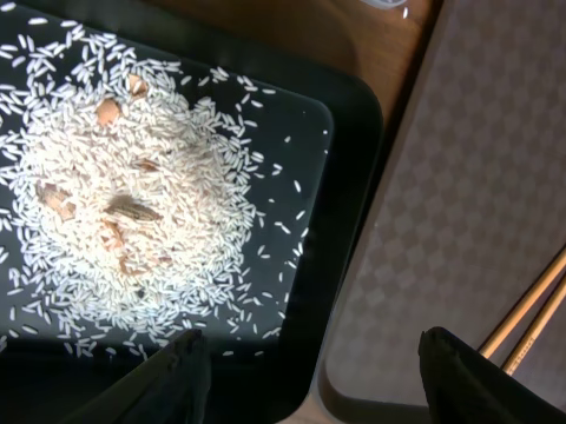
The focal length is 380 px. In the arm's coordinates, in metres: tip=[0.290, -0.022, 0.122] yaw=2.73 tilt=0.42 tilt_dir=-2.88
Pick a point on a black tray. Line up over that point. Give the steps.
Black tray: at (27, 384)
Spot straight below the gripper: (234, 229)
Gap right in the image ≈ -0.104 m
Gap up in the image ≈ -0.068 m
Image right, in the arm's axes = (cos(yaw), sin(yaw)) = (cos(2.73), sin(2.73)) = (-0.916, 0.400)
Image up, in the arm's axes = (-sin(yaw), cos(yaw)) = (-0.400, -0.916)
Move = gap right * image right + gap up * image up = -0.104 * (-0.916, 0.400) + (-0.068) * (-0.400, -0.916) = (0.122, 0.021) m
New position = tip + move = (0.290, -0.022) + (0.122, 0.021) = (0.412, -0.001) m
Distance to move = sqrt(0.122^2 + 0.021^2) = 0.124 m
Already lined up (within 0.02 m)? 0.124 >= 0.02, so no
